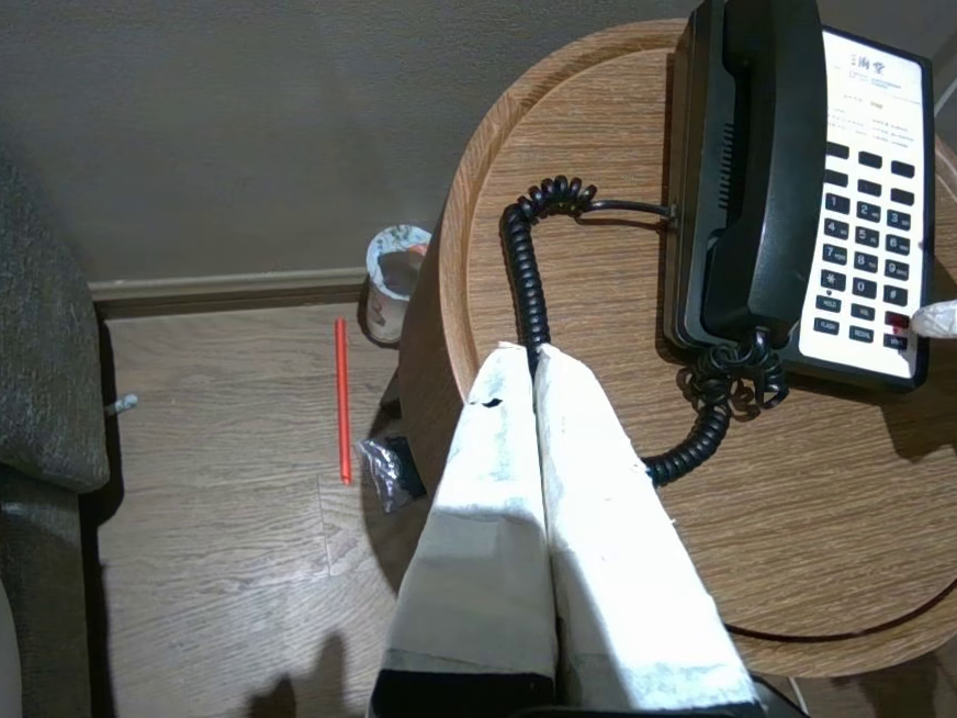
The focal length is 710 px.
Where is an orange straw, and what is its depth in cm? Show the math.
Position in the image: (342, 363)
Opposite edges: (340, 318), (346, 484)
Size in pixels = sqrt((346 - 340)^2 + (484 - 318)^2) = 166 px
True size ≈ 23.9 cm
Depth = focal length * true size / size in pixels = 710 * 23.9 / 166 = 102.2 cm
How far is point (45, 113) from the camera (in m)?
0.561
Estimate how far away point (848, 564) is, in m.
0.393
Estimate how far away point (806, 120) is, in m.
0.354
